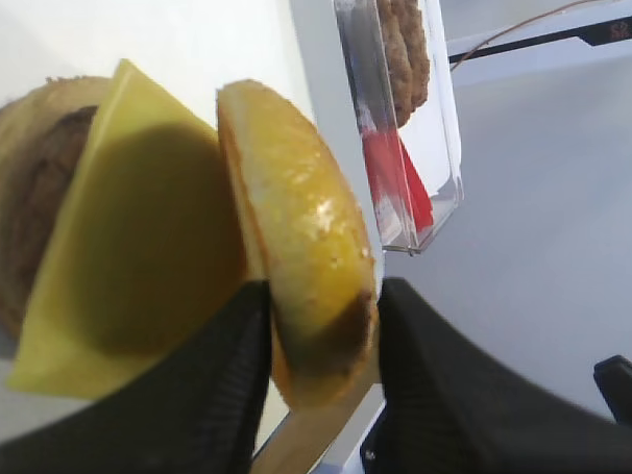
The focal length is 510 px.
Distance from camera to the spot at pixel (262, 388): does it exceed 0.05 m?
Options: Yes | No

Yes

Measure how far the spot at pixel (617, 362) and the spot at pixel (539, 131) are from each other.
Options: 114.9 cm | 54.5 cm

114.9 cm

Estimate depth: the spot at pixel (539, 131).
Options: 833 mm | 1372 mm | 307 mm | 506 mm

1372 mm

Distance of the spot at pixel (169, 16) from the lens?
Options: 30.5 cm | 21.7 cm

21.7 cm

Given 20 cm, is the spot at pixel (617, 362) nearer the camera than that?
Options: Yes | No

No

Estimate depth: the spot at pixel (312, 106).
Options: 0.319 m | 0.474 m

0.319 m

